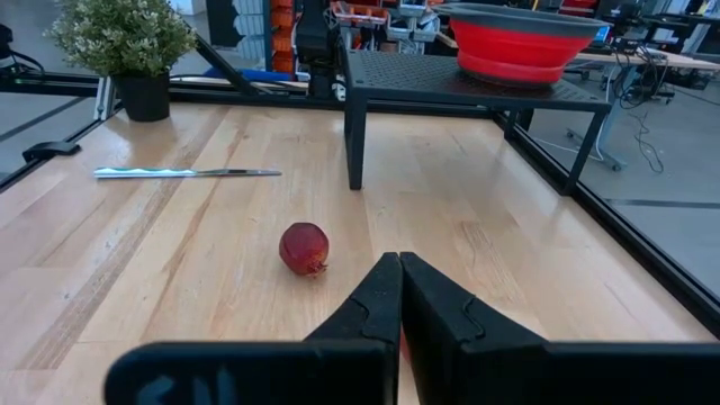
Query: After spinning the image half a turn, is the red bowl located at (519, 44) on the left-hand side?
Result: yes
Query: Hit the red bowl located at (519, 44) sideways toward the farthest side edge of the frame. Which way is that, left or right?
Result: left
